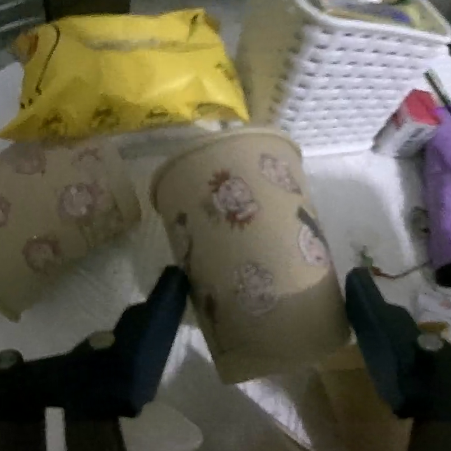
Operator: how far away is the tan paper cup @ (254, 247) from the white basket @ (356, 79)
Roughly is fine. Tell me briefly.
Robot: Somewhere around 12 cm.
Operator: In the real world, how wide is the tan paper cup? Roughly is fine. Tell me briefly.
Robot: About 5 cm across.
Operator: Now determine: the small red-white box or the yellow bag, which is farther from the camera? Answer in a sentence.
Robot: The more distant is the small red-white box.
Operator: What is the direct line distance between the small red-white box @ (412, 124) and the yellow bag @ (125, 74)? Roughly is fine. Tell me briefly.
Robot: Somewhere around 18 cm.
